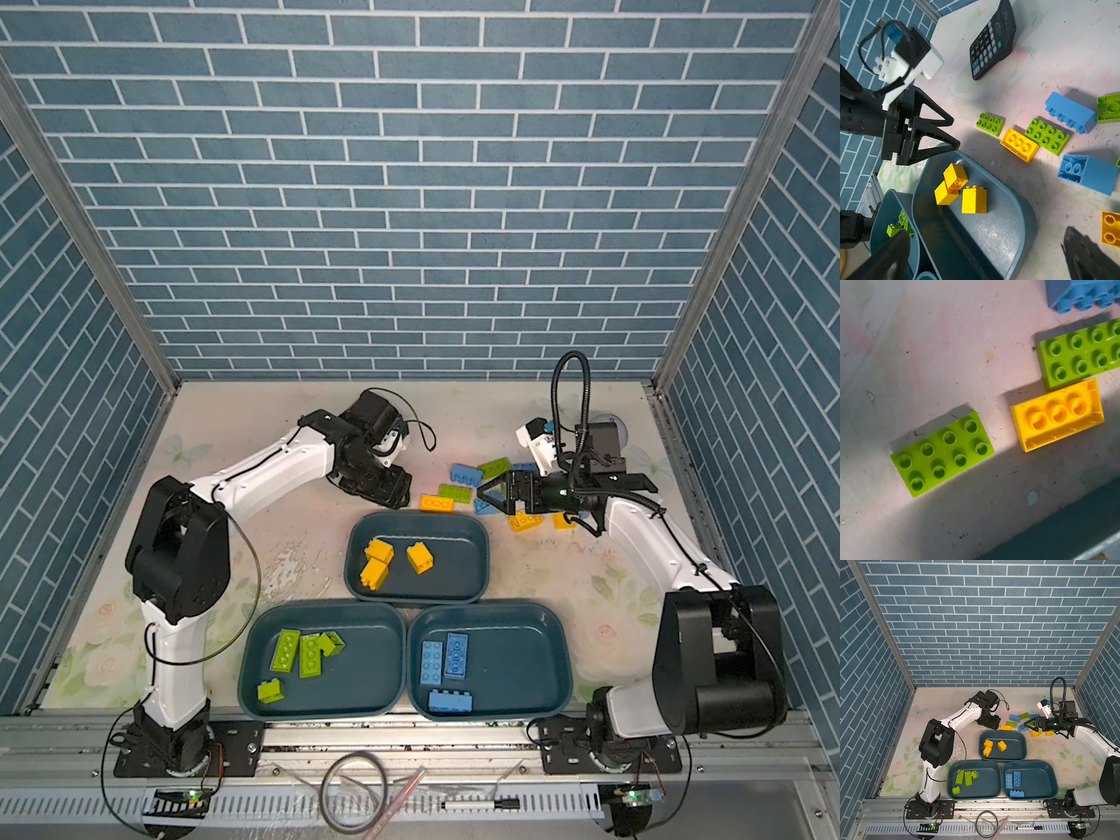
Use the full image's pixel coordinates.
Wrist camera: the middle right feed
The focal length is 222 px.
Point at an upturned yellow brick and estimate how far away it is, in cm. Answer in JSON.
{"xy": [1056, 415], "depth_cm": 16.6}
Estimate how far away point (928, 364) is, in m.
0.152
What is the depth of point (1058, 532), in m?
0.154
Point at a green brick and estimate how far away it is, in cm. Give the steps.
Position in the image: (942, 453)
Endpoints: (902, 476), (986, 432)
Span in pixels = √((986 - 902)² + (476 - 432)²) = 95 px
Actual span ≈ 6.3 cm
Distance = focal length × actual span / span in pixels = 222 × 6.3 / 95 = 14.7 cm
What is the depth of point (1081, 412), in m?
0.166
